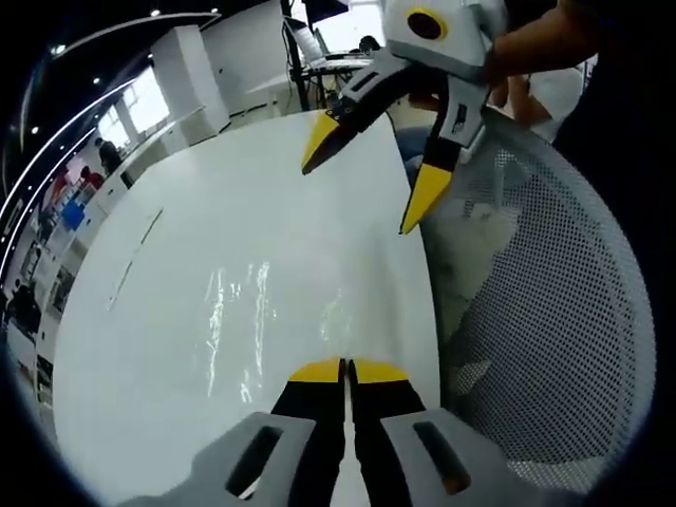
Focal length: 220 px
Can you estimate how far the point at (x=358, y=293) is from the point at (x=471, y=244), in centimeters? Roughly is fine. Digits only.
13
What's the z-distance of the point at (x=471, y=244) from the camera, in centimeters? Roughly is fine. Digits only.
21
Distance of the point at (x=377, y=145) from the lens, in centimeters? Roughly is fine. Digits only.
43
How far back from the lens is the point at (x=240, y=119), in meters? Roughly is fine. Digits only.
3.47
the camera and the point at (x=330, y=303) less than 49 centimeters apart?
Yes
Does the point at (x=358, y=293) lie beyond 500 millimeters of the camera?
No
